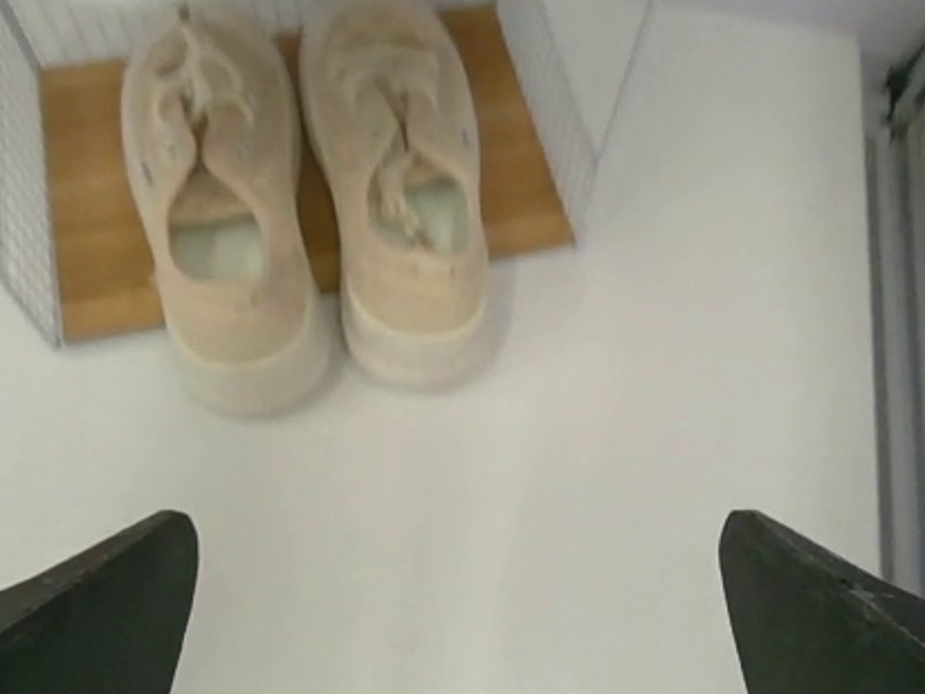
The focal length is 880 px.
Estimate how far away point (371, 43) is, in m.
0.459
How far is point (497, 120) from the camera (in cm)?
53.5
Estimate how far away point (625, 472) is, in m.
0.467
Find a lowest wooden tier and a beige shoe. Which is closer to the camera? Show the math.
Lowest wooden tier: at (104, 257), depth ≈ 48.2 cm
Beige shoe: at (207, 99), depth ≈ 42.8 cm
Depths: 42.8 < 48.2
Closer: beige shoe
